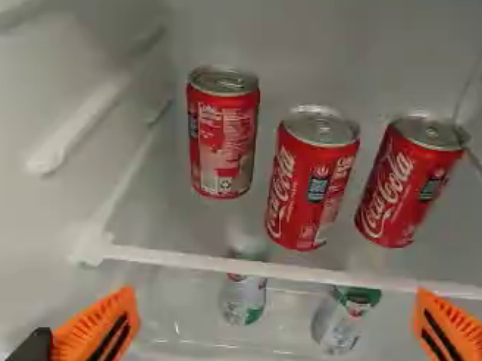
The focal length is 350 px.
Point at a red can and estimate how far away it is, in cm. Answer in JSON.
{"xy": [318, 143], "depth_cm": 22.5}
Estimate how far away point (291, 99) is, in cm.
45.4
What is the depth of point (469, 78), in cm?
42.6
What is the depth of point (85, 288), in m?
0.290
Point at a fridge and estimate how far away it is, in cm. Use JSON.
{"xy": [5, 18], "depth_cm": 17.1}
